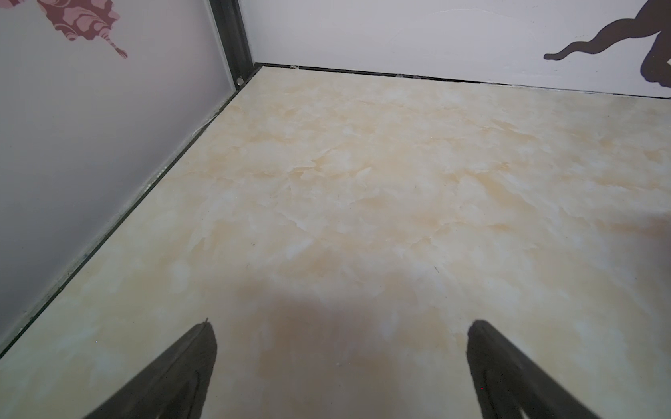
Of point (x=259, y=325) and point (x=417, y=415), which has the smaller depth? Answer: point (x=417, y=415)
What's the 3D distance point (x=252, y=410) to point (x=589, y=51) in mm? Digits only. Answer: 513
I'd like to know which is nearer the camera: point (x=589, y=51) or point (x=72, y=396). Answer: point (x=72, y=396)
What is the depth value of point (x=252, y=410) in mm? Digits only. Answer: 147
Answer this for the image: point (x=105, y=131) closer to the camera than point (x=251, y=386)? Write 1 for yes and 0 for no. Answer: 0
